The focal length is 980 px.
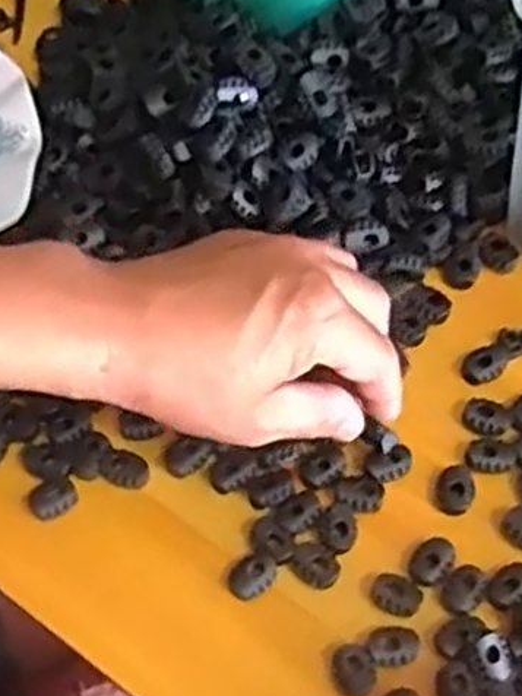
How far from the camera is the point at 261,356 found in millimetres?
367

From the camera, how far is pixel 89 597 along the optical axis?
1.363 feet

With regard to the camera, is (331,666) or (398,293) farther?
(398,293)

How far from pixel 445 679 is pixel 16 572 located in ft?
0.628

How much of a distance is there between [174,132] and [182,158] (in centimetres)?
1.3

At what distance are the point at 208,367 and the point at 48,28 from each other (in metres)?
0.307

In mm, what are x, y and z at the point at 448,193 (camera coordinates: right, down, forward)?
(93, -74, 515)

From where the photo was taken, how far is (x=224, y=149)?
0.487 meters

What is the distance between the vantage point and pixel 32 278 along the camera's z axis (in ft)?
1.179

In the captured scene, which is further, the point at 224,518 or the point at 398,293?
the point at 398,293

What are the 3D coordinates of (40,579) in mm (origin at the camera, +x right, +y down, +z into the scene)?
(-97, 101, 418)

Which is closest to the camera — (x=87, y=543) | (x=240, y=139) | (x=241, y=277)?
(x=241, y=277)

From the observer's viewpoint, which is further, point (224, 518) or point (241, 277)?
point (224, 518)

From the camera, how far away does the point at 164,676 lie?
1.314ft

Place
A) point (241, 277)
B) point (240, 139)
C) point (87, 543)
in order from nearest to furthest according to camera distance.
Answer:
point (241, 277)
point (87, 543)
point (240, 139)

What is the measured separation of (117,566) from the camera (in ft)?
1.385

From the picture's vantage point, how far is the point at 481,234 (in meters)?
0.520

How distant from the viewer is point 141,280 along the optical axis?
1.242ft

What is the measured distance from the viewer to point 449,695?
0.391m

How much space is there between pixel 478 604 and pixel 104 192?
26.6 cm

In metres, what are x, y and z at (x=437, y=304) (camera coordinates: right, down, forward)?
(0.088, -0.020, 0.500)

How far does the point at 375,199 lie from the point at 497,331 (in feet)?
0.293

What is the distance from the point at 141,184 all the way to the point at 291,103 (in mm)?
87
